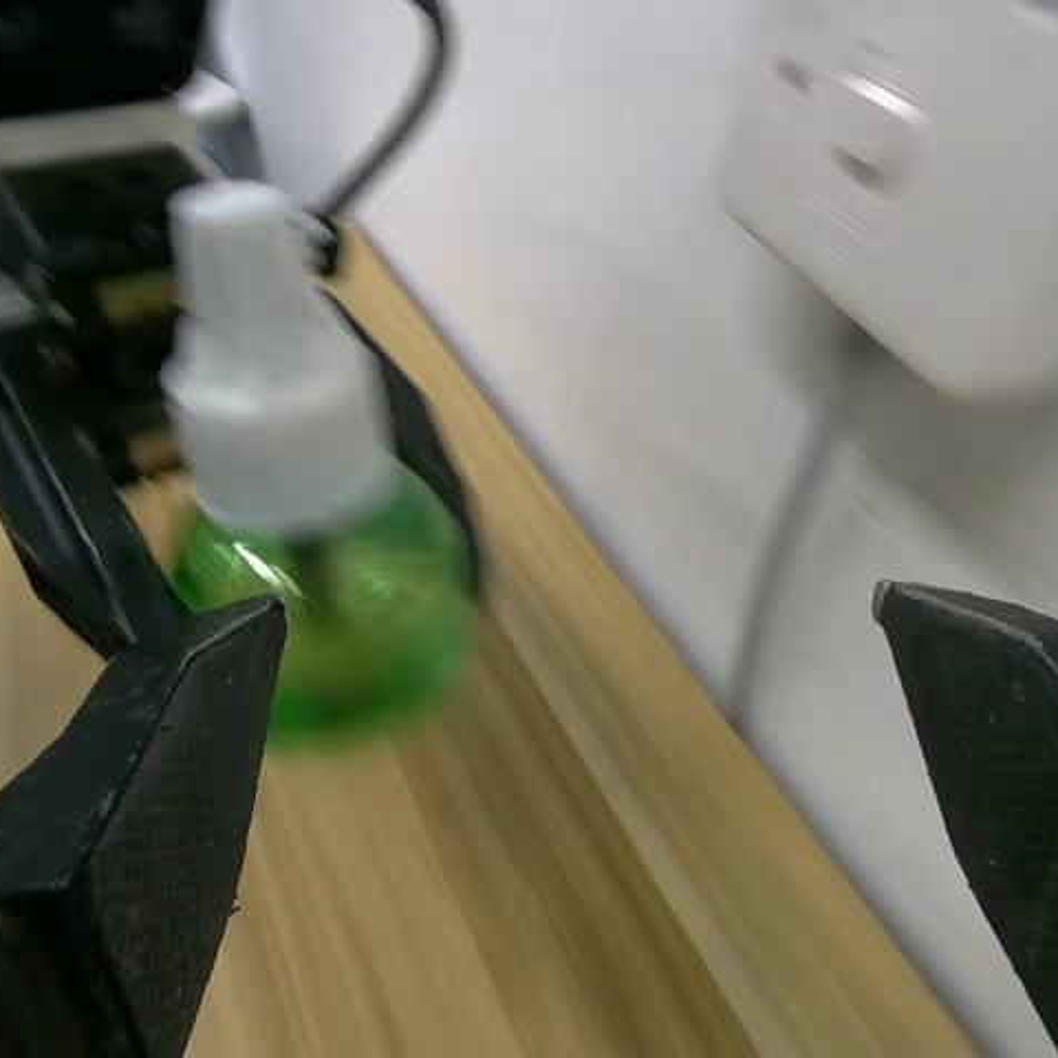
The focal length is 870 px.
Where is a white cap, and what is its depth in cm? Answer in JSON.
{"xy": [281, 419], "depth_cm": 10.6}
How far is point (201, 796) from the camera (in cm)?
7.6
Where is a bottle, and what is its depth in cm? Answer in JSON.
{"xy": [309, 516], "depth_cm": 11.7}
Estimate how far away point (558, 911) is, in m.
0.242
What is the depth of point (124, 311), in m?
0.149
